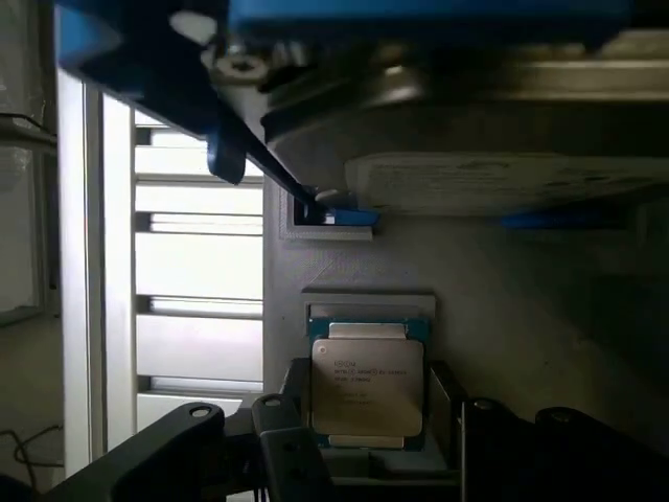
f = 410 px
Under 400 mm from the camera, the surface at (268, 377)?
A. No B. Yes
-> B. Yes
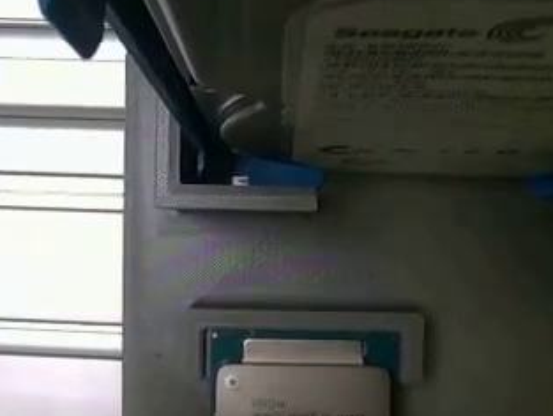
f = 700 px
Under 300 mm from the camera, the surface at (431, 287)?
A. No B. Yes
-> B. Yes
